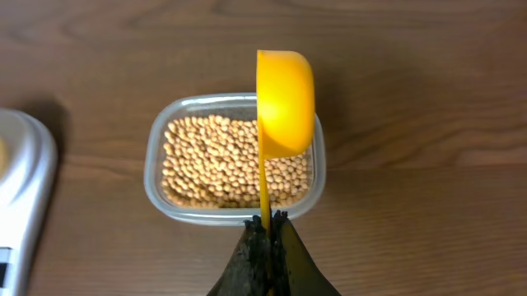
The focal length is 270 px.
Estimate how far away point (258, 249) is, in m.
0.077
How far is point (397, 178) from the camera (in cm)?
29.0
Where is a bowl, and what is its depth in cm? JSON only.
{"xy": [233, 106], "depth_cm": 26.3}
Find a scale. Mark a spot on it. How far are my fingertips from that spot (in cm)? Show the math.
Where the fingertips would meet: at (260, 244), depth ≈ 9.5 cm
Scale: at (28, 150), depth ≈ 29.8 cm
Forward = object depth - fingertip depth = 29.8 - 9.5 = 20.3 cm
Right of the fingertips ≈ -26.2 cm
Down from the fingertips ≈ -3.0 cm
Straight-line distance = √(forward² + right² + down²) = √(20.3² + (-26.2)² + (-3.0)²) = 33.3 cm
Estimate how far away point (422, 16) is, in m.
0.367
